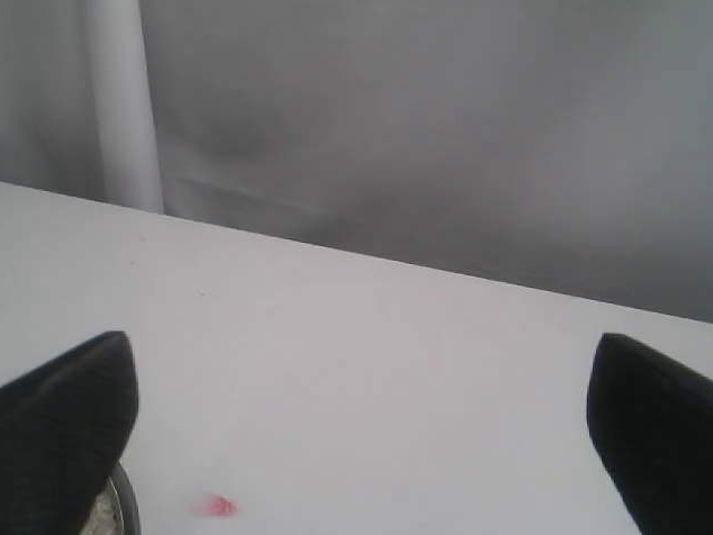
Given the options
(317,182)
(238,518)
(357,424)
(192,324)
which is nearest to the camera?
(238,518)

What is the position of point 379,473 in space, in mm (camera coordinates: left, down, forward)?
(-14, 125, 343)

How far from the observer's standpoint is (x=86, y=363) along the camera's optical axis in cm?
8.9

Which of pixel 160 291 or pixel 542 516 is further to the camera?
pixel 160 291

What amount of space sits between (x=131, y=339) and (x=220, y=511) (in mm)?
173

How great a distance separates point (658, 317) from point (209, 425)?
0.388 m

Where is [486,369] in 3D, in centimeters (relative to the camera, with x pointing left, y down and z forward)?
(-9.9, 7.7, 42.6)

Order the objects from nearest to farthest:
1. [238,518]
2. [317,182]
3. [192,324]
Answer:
[238,518] → [192,324] → [317,182]

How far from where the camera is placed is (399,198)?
0.670 meters

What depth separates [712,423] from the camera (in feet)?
0.254

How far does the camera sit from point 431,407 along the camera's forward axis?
39.0cm

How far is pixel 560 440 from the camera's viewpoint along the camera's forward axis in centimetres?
37.3

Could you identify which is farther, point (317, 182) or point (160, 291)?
point (317, 182)

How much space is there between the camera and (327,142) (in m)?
0.670

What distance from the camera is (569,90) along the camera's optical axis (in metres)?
0.538

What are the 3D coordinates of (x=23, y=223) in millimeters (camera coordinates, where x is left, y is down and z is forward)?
(347, -46, 579)

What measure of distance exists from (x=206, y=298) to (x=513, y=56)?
374 millimetres

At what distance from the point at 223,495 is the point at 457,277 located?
0.976ft

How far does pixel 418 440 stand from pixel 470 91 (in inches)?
14.60

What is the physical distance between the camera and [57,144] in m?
0.734

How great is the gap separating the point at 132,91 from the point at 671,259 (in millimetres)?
623

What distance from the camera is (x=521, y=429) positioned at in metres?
0.378

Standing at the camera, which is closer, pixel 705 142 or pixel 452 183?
pixel 705 142
